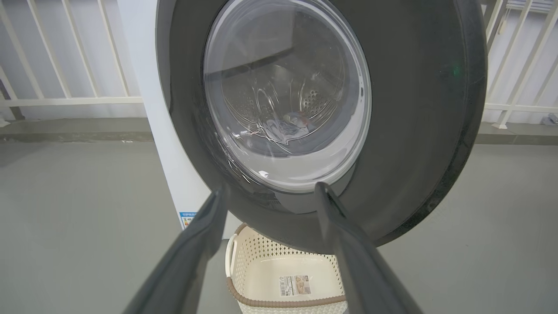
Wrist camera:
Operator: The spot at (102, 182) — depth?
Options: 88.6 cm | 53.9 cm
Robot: 88.6 cm
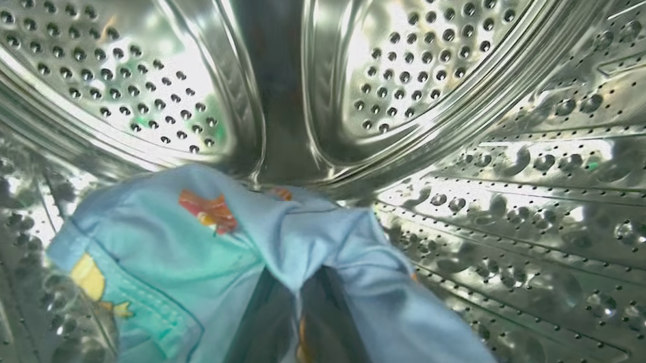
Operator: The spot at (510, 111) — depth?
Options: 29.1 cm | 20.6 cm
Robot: 29.1 cm
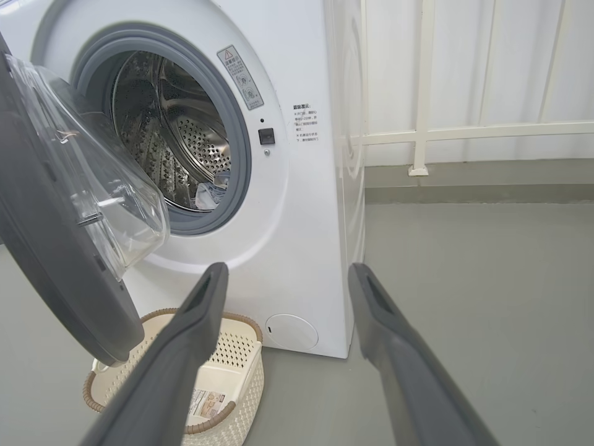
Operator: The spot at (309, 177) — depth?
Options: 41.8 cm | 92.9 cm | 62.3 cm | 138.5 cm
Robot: 41.8 cm
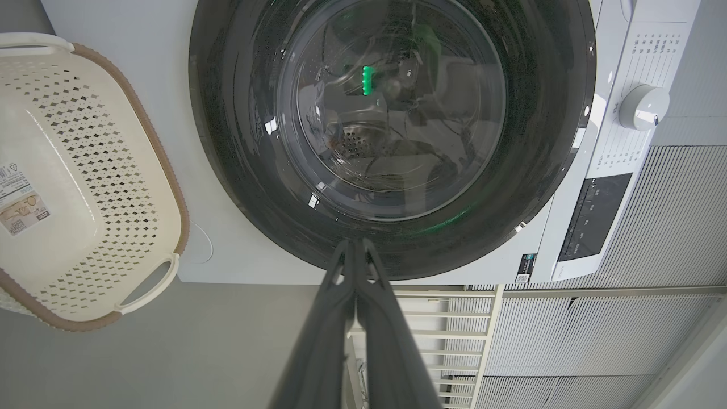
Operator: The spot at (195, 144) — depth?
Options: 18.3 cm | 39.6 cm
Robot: 39.6 cm
